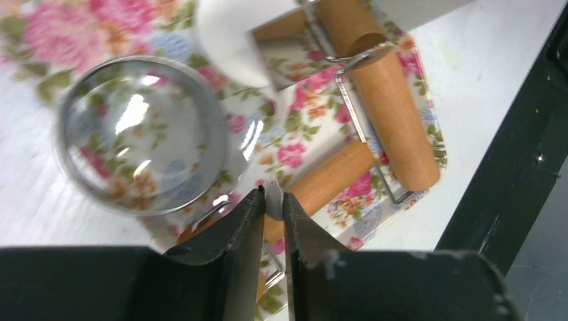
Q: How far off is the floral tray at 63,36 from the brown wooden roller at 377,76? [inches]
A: 7.0 in.
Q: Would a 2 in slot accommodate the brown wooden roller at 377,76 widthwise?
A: Yes.
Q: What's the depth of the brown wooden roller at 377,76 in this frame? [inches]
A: 7.5 in.
